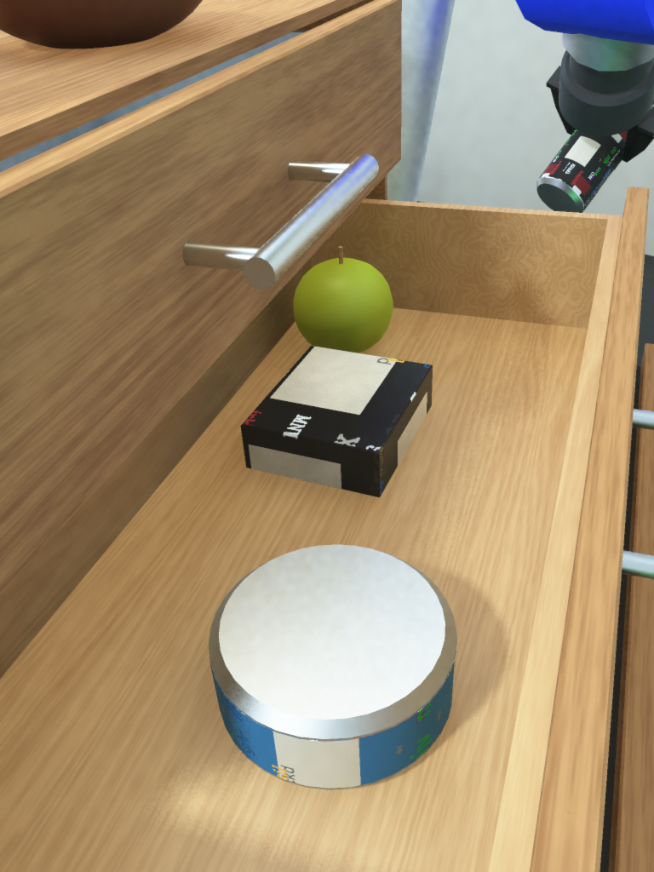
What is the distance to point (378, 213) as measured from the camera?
1.672 ft

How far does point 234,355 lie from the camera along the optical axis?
0.45 m

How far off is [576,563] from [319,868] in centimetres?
12.0

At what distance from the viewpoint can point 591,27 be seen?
55.0cm

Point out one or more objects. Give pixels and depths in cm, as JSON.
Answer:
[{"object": "can", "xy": [334, 665], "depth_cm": 25.5}]

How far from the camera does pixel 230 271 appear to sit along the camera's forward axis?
0.29 metres

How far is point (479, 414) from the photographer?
17.00 inches

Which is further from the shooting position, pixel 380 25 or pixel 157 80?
pixel 380 25

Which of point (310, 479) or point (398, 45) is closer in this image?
point (310, 479)

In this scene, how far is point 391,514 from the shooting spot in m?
0.37

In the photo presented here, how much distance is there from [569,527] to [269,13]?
0.27m

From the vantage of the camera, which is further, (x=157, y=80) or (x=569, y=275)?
(x=569, y=275)

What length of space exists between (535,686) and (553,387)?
276 millimetres

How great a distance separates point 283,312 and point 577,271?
186 millimetres

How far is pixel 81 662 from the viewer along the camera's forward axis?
30.5 cm

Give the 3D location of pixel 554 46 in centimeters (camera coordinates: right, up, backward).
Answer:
(83.2, 142.3, -288.6)

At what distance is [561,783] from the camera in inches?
6.34

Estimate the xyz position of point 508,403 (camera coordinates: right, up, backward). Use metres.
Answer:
(0.101, 0.018, -0.439)
